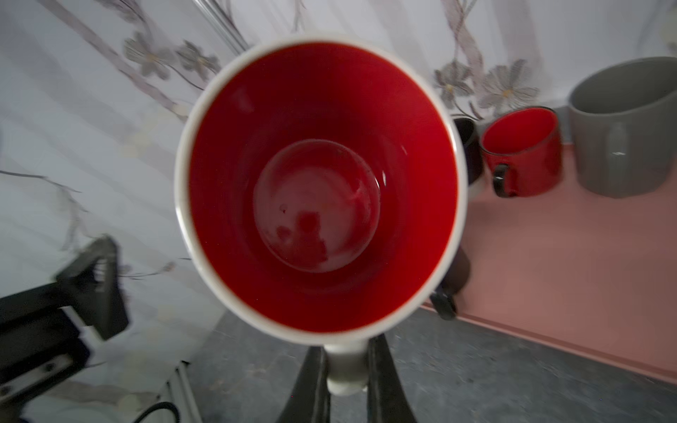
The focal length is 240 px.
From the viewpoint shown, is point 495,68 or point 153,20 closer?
point 495,68

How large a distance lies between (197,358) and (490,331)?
0.67 metres

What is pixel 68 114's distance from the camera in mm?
501

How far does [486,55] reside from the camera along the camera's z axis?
1.489 feet

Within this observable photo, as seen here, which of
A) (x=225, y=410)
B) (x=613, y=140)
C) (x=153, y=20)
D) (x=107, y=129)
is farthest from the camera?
(x=153, y=20)

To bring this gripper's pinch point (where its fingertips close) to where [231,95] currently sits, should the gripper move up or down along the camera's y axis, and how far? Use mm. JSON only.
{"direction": "up", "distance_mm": 78}

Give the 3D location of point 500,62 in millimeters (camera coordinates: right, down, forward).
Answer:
(288, -249, 451)

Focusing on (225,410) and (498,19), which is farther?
(225,410)

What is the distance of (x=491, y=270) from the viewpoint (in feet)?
1.02

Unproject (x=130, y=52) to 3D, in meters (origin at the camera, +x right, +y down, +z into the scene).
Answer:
(-0.514, -0.333, 0.563)

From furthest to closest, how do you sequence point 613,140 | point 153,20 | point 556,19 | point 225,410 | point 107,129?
1. point 153,20
2. point 107,129
3. point 225,410
4. point 556,19
5. point 613,140

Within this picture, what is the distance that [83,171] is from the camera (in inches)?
20.33

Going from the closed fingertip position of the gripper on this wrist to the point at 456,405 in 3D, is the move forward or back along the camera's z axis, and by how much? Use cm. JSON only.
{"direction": "forward", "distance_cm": 15.9}

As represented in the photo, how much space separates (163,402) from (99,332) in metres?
0.53

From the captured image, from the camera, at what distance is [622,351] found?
208 millimetres

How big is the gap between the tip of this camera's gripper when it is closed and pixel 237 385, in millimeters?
504

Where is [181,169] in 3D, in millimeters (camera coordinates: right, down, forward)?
(-41, -8, 58)

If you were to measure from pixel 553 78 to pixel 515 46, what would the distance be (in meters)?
0.09

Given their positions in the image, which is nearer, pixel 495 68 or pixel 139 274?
pixel 495 68

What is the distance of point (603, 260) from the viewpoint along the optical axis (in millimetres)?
251

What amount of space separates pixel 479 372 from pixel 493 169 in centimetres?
23.4

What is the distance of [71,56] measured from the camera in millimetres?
502

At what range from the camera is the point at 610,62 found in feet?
1.23

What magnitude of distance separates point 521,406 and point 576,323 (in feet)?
0.30

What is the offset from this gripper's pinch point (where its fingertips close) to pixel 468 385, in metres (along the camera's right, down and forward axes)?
(0.131, 0.134, 0.163)

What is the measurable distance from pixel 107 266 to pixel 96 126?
1.791 ft

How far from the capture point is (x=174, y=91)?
0.62m
